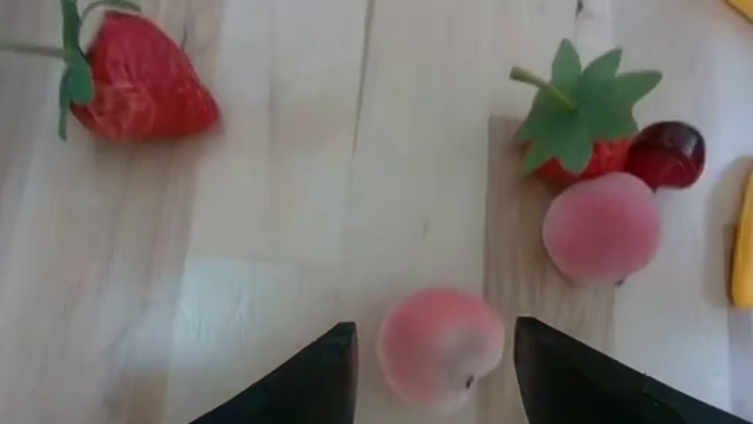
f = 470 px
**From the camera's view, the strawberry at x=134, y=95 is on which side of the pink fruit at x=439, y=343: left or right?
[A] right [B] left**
[B]

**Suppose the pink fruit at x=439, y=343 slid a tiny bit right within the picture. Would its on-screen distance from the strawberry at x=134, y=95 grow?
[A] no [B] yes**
[B]

